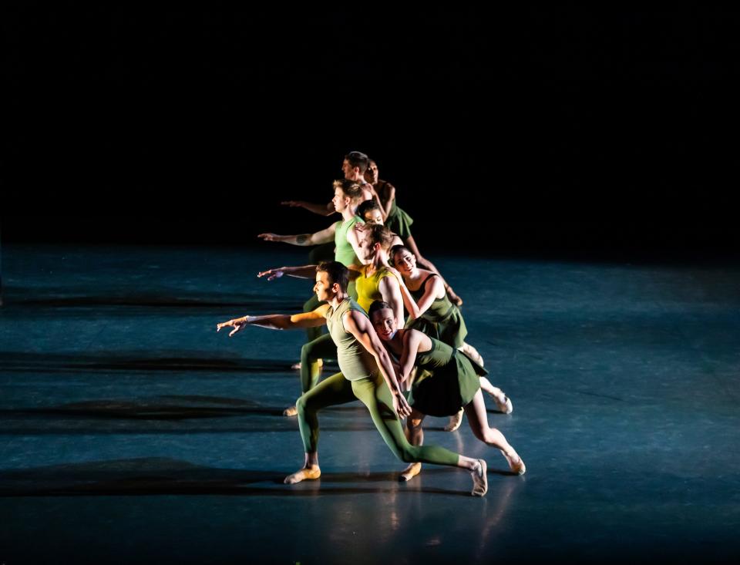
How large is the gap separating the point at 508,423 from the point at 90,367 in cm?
391

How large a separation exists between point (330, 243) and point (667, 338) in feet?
11.3

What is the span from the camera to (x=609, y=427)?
14.5m

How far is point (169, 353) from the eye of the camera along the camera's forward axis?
18.1m

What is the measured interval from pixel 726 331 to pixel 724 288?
373cm

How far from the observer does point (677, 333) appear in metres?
19.6

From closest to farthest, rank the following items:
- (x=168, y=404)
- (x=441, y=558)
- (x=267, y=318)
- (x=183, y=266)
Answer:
(x=441, y=558) < (x=267, y=318) < (x=168, y=404) < (x=183, y=266)

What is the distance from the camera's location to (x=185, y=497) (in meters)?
12.1

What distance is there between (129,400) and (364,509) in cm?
423

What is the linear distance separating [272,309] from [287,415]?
20.7 feet

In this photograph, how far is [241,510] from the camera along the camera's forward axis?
1169cm

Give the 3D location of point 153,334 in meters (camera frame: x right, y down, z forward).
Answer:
(-1.80, 0.43, 19.36)

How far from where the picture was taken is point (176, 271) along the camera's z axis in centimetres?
2492

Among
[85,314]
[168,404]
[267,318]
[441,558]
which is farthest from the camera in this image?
[85,314]

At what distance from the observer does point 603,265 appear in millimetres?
25969

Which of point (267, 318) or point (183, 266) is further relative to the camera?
point (183, 266)

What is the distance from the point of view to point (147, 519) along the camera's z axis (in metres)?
11.4

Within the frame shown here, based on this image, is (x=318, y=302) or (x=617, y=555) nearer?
(x=617, y=555)

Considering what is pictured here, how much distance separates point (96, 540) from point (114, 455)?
2540mm

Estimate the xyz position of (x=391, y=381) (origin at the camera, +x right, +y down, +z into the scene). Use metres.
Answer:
(0.10, 0.49, 11.41)

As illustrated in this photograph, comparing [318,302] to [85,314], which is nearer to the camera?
[318,302]

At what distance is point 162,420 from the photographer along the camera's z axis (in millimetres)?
14773

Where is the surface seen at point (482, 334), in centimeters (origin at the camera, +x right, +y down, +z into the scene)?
(94, 43, 1941)
